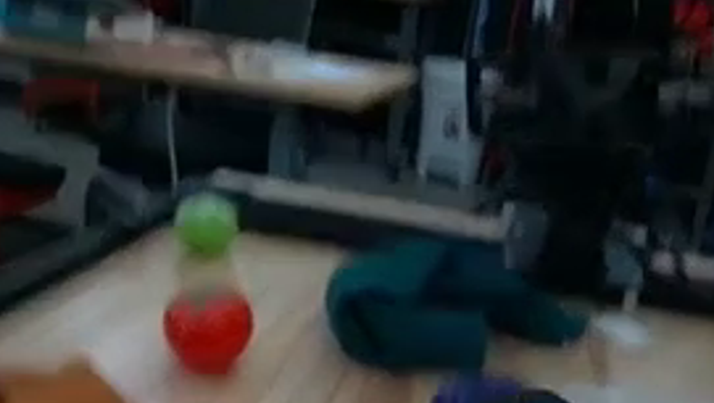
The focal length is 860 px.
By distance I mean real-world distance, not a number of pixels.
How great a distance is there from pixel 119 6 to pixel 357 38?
256.9cm

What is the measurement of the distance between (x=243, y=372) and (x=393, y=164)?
4712mm

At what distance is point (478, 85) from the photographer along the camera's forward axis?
60.2 centimetres

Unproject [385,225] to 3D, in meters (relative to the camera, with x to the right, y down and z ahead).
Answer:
(0.030, 0.024, 0.828)

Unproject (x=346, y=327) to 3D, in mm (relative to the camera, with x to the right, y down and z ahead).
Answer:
(-6, 83, 556)

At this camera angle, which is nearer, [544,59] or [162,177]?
[544,59]

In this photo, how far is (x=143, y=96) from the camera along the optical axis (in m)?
2.919

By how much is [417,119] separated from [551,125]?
4.717 metres

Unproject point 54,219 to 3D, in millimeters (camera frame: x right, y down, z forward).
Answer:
(-1078, 75, 3189)

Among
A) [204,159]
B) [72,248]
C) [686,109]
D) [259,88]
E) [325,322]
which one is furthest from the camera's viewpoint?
[204,159]

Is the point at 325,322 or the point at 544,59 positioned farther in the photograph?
the point at 325,322

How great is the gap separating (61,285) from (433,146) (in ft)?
14.882

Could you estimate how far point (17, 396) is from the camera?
1.331 feet

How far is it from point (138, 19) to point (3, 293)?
7.376 ft

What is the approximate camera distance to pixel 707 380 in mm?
589

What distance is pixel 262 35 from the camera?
3.104m

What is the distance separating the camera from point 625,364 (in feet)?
1.970

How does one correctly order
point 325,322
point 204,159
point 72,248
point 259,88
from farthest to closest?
1. point 204,159
2. point 259,88
3. point 72,248
4. point 325,322

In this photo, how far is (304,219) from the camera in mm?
818

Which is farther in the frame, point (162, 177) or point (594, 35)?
point (162, 177)

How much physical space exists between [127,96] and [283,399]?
8.848ft

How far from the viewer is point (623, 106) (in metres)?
0.532

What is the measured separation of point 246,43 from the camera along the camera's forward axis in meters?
2.983
